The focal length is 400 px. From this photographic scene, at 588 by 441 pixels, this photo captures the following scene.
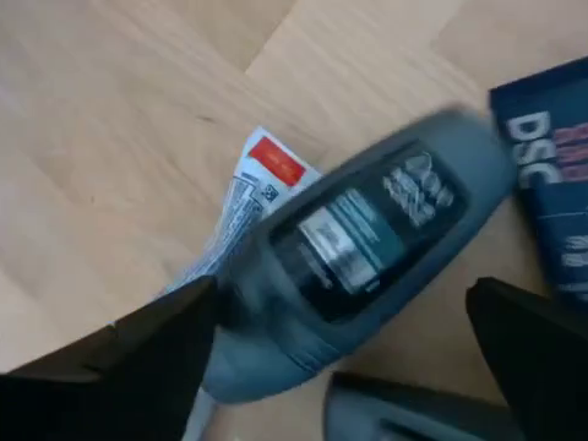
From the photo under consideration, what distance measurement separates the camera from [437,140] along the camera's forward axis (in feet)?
0.333

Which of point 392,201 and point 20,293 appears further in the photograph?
point 20,293

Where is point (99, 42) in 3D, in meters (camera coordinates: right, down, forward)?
(-0.085, -0.079, 0.176)

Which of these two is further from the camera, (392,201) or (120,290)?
(120,290)

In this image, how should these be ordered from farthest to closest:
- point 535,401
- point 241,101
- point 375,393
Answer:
point 241,101 → point 375,393 → point 535,401

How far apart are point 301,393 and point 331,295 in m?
0.065

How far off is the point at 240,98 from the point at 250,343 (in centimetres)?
9.4

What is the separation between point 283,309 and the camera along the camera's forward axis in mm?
96

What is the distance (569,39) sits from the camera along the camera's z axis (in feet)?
0.386

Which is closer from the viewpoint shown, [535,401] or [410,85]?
[535,401]

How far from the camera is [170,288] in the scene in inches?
6.16

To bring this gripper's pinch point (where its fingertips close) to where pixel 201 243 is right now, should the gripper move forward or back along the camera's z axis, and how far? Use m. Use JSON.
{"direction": "forward", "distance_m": 0.047}

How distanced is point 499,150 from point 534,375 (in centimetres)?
5.6

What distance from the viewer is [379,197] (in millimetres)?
96

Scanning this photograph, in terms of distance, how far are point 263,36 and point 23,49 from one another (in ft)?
0.408

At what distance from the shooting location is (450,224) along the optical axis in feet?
0.318

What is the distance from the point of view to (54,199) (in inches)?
7.14

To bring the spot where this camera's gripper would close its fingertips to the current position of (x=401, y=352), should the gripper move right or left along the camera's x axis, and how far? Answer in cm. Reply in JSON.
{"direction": "right", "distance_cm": 2.3}

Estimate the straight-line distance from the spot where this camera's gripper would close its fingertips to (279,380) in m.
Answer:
0.028

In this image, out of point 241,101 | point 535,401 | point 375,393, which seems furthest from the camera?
point 241,101

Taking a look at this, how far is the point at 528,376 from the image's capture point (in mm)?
81

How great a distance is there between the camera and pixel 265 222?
105 millimetres

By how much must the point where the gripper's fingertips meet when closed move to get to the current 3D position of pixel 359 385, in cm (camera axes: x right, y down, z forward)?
(0.8, 3.2, 1.4)

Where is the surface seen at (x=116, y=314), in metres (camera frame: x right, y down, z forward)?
(-0.074, 0.039, 0.168)

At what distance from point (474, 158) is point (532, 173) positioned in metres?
0.020

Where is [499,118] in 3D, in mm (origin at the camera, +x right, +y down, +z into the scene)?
(59, -29, 112)

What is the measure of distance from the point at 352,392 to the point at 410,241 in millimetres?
54
